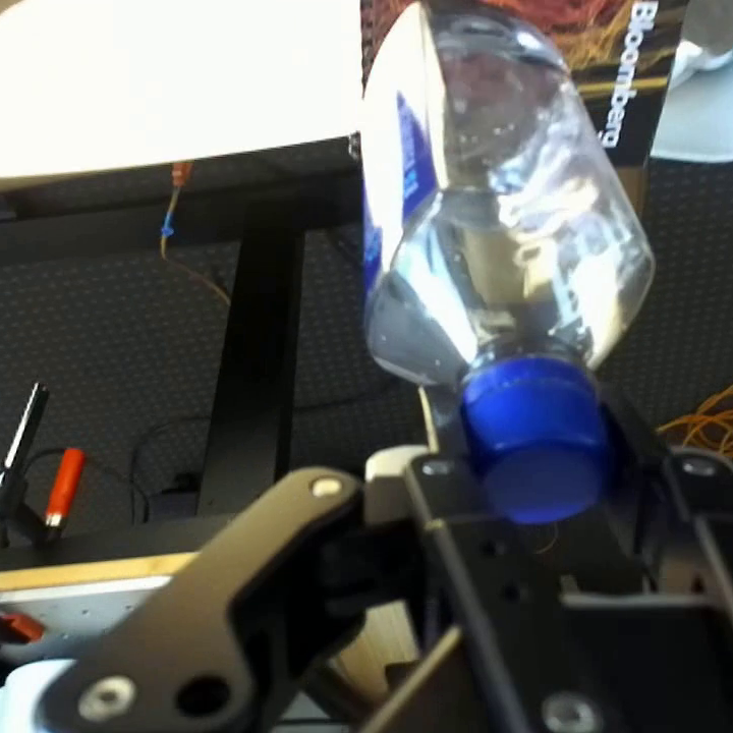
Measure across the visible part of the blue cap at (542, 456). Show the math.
Real size ≈ 3.6 cm
Edge pixels: (521, 357), (556, 521)
Size in pixels = √((556 − 521)² + (521 − 357)²) = 168 px
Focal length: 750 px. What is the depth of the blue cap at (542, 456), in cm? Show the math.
Distance = focal length × real size ÷ size in pixels = 750 × 3.6 ÷ 168 = 16.1 cm
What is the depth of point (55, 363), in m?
1.460
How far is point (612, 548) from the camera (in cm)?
205.3
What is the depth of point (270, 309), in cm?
94.7
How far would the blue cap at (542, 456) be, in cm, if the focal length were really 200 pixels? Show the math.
Distance = focal length × real size ÷ size in pixels = 200 × 3.6 ÷ 168 = 4.3 cm
